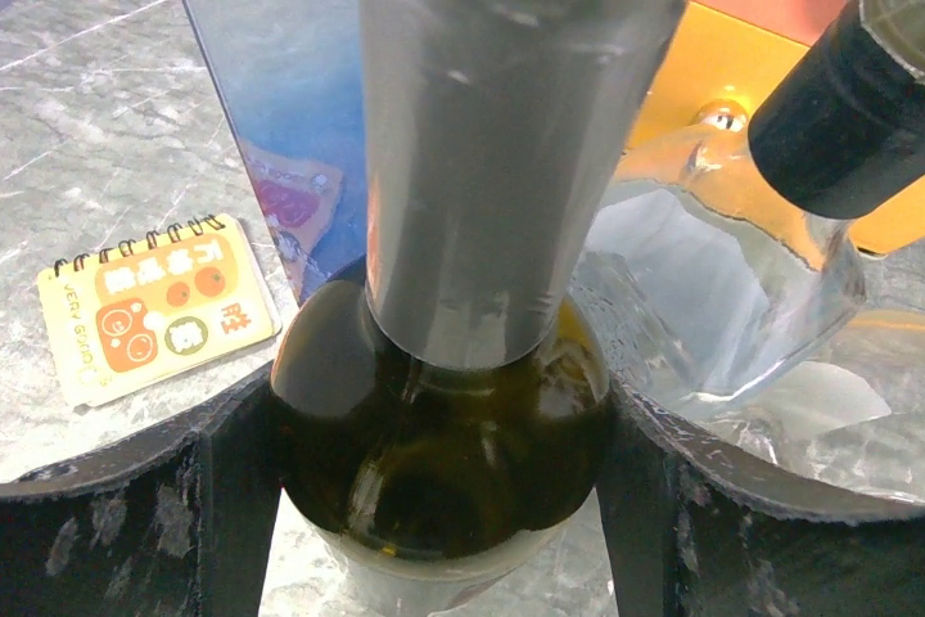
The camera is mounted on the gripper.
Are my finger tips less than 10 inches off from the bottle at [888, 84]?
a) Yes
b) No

a

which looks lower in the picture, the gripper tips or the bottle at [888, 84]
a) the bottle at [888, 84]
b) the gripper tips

b

